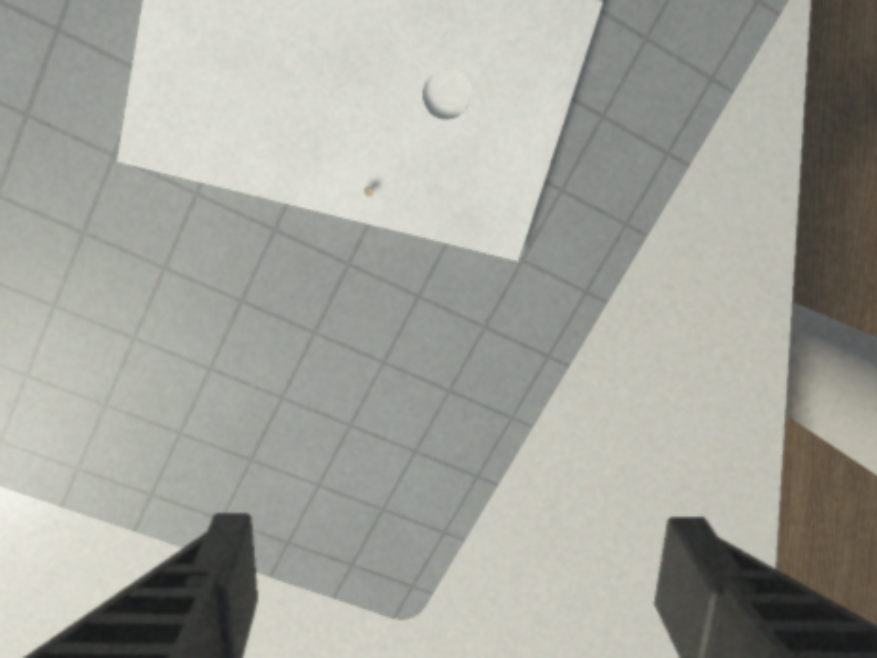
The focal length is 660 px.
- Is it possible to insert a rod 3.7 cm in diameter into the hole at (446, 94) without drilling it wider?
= No.
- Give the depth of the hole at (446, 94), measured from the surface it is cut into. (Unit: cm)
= 0.5
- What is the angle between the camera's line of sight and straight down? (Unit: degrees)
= 22
